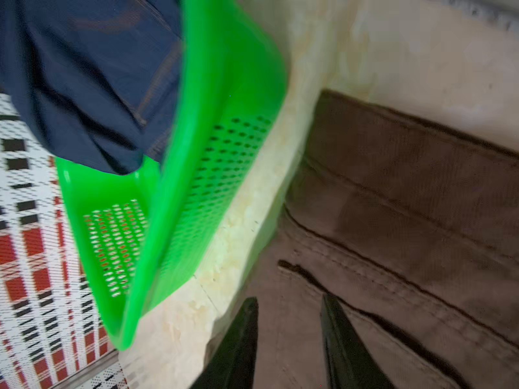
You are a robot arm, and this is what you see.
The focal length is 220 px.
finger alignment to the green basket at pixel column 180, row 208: Left: 6.1 cm and up: 2.5 cm
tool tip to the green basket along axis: 4.3 cm
